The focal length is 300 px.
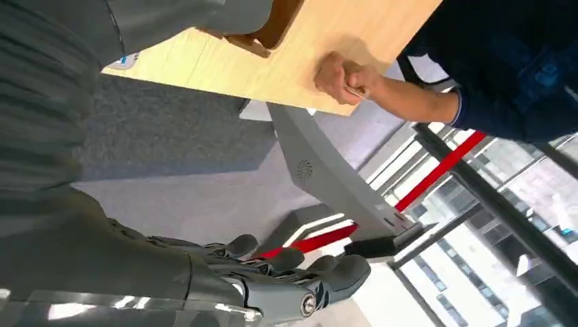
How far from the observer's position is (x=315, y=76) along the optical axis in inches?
17.92

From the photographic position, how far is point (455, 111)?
54.9 cm

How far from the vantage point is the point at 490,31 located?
1.740 feet

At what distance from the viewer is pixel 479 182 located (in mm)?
2136

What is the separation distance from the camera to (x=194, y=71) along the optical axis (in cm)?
33.6

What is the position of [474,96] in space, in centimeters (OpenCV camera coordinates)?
(34.2, -12.8, 54.1)

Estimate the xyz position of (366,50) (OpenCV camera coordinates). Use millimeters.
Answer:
(123, -185, 472)

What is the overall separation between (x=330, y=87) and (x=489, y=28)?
339 millimetres

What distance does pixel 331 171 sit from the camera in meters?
1.187

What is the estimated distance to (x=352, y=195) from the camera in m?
1.117

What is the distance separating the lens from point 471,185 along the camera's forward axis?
2.165 metres

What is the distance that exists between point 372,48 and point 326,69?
0.101m

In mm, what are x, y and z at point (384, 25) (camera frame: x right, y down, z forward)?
(144, -213, 446)

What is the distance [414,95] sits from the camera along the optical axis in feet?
1.690
